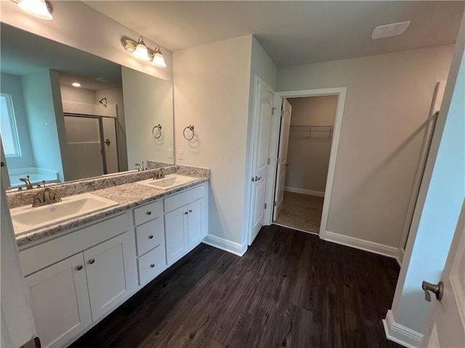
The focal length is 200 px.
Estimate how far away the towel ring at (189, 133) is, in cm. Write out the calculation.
Endpoints: (189, 124), (189, 141)
Actual size: about 20.7 cm
Apparent size = 141 - 124 = 17 px
Depth = focal length * actual size / apparent size = 200 * 20.7 / 17 = 243.5 cm
